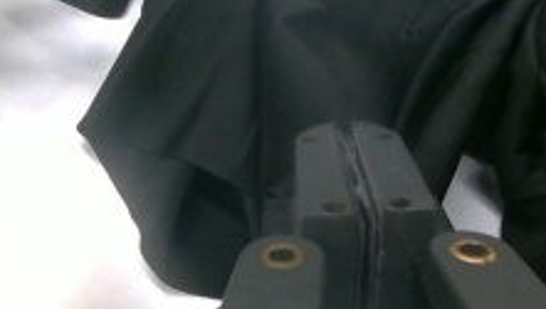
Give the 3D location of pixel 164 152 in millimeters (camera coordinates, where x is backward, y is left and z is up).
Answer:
(-175, 35, 1)

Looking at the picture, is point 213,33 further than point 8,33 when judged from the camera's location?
No

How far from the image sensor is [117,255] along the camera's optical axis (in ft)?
0.561

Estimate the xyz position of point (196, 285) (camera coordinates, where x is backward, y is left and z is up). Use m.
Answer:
(-0.157, 0.022, -0.038)

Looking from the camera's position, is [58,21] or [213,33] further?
[58,21]

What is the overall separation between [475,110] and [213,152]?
0.082 metres

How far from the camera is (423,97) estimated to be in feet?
0.545

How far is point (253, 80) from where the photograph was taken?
17.8 centimetres

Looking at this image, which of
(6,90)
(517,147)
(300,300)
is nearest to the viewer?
(300,300)

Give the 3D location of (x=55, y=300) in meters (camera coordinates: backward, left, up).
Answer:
(-0.166, 0.066, -0.044)

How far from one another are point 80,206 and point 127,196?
2.0 centimetres

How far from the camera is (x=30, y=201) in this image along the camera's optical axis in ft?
0.618

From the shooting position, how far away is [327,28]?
7.28 inches

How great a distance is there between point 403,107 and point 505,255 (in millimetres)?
100

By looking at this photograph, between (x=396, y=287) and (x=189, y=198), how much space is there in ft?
0.327

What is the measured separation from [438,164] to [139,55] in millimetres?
102

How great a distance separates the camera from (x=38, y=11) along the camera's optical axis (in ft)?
0.819

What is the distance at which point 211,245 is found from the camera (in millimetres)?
163

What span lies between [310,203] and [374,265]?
1.4 cm

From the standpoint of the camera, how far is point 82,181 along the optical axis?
190mm

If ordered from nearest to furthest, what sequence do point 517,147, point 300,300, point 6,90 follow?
point 300,300, point 517,147, point 6,90

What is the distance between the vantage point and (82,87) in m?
0.216
